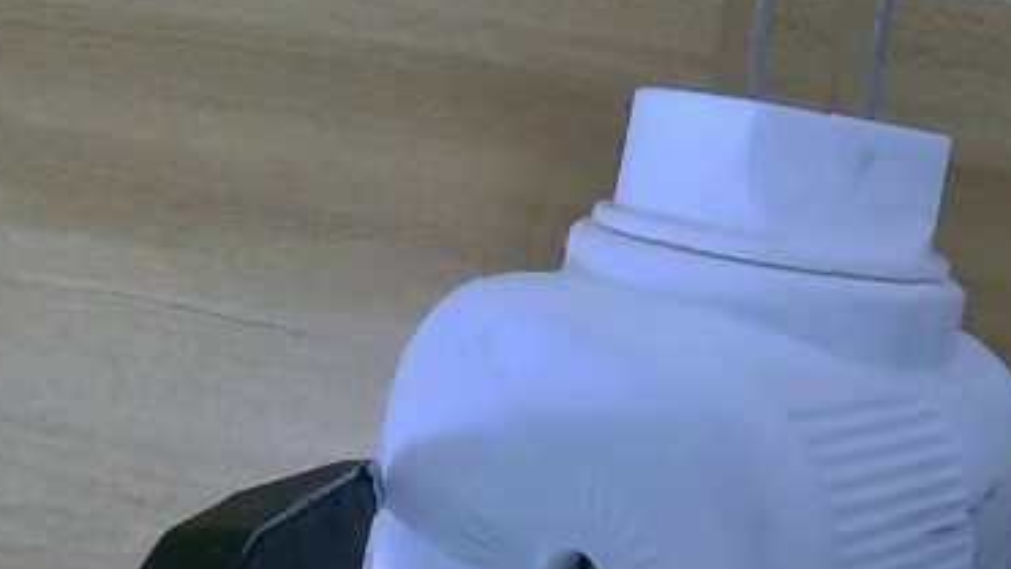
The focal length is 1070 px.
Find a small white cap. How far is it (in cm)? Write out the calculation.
Pixel: (726, 175)
Edge pixels: (623, 159), (937, 211)
Size in the image = sqrt((937 - 623)^2 + (211 - 159)^2) = 318 px
True size ≈ 2.7 cm
Depth = focal length * true size / size in the image = 1070 * 2.7 / 318 = 9.1 cm
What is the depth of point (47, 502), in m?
0.139
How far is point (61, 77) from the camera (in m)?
0.123
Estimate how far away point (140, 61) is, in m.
0.122
